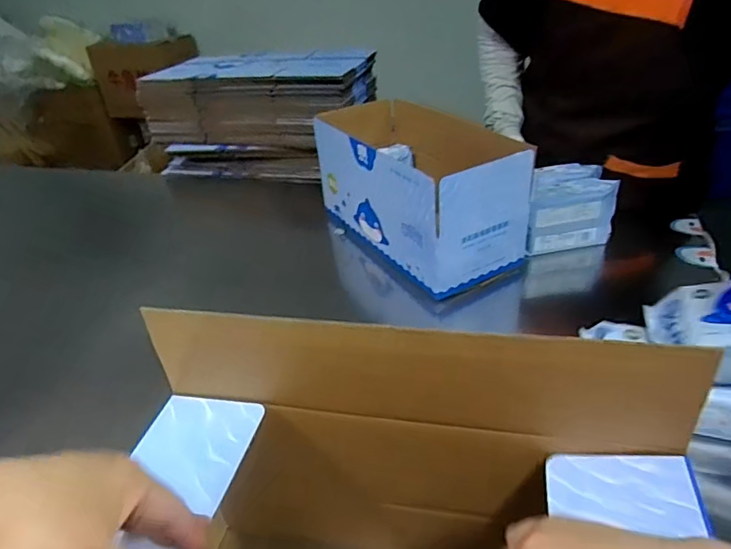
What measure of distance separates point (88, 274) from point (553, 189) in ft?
4.716

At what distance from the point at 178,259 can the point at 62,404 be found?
585 millimetres

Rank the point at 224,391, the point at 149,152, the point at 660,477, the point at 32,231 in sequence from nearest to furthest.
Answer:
the point at 660,477
the point at 224,391
the point at 32,231
the point at 149,152

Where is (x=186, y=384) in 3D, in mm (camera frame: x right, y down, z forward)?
(-153, 94, 436)

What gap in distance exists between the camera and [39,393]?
1.602 meters

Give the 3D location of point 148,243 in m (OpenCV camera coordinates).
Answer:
(-0.722, -0.101, 1.690)

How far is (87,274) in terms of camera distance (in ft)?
5.406

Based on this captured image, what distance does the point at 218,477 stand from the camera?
14.59 inches

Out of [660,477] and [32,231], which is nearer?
[660,477]

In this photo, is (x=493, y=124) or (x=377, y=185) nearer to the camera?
(x=377, y=185)

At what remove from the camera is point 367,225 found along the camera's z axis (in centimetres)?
103.1

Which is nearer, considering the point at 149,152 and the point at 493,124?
the point at 493,124

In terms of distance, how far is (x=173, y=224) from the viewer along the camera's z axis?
1.698 meters

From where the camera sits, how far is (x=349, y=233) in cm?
111.7

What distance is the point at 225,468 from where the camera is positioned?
37.6 cm

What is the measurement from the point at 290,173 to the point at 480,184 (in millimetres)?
905

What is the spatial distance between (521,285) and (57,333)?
1.435 meters

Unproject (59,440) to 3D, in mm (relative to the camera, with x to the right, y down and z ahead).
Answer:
(-972, 527, 1617)

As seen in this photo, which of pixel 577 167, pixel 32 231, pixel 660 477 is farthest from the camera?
pixel 32 231

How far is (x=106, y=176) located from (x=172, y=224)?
0.791ft

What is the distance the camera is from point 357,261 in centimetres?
113.7

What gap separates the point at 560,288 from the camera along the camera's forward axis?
104.2 cm

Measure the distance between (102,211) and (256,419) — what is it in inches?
56.82
